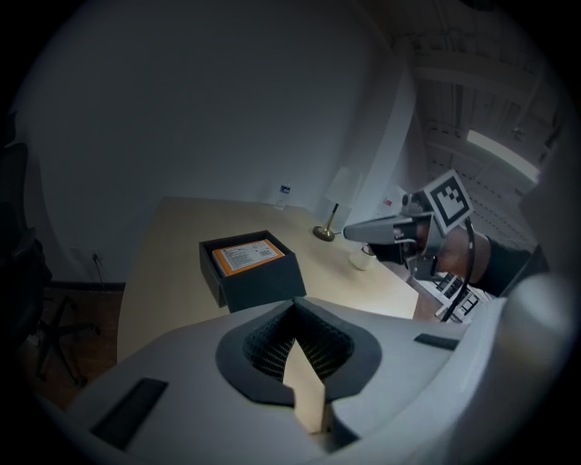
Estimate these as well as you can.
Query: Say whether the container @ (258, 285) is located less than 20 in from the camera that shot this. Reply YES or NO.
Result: YES
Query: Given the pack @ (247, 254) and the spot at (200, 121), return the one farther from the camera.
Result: spot at (200, 121)
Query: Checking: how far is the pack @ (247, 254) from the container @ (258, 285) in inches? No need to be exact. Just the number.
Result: 3
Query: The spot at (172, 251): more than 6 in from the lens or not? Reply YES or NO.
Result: YES
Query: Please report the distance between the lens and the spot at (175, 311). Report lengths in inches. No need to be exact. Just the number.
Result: 8
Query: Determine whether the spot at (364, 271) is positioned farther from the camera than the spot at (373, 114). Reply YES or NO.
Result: NO
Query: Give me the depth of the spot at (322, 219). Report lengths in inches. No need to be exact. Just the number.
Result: 52
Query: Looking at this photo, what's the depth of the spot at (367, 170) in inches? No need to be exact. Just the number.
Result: 40
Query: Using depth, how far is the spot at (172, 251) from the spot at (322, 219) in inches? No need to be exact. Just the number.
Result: 48
